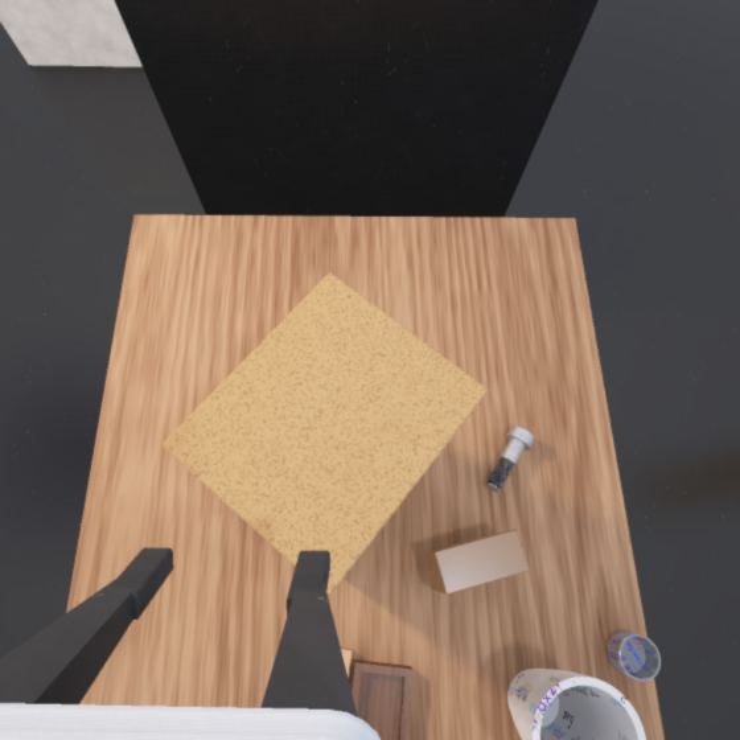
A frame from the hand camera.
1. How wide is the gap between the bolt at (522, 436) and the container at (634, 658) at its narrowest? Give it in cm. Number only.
15.3
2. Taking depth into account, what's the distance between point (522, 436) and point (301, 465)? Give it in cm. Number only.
30.2
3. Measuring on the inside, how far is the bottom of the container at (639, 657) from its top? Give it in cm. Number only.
1.9
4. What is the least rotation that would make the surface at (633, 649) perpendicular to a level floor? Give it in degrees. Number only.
89
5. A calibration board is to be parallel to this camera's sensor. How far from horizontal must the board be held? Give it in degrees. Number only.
20
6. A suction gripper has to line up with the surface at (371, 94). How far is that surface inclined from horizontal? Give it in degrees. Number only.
90
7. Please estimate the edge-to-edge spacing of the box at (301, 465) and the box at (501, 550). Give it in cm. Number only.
4.5
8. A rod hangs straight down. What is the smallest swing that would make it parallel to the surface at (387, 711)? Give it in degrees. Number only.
90
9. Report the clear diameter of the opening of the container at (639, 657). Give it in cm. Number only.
3.2
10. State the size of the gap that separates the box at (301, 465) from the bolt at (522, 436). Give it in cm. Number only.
5.6
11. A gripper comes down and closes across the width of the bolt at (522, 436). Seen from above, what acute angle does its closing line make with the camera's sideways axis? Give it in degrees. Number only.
29
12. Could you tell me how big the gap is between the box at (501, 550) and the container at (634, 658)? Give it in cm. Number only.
10.1
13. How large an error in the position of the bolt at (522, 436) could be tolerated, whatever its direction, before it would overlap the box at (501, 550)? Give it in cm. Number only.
3.6
